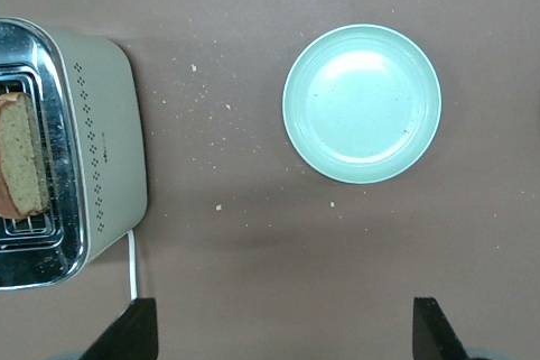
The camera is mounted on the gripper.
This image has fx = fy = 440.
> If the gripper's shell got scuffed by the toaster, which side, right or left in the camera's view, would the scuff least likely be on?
right
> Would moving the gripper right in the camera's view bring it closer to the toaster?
no
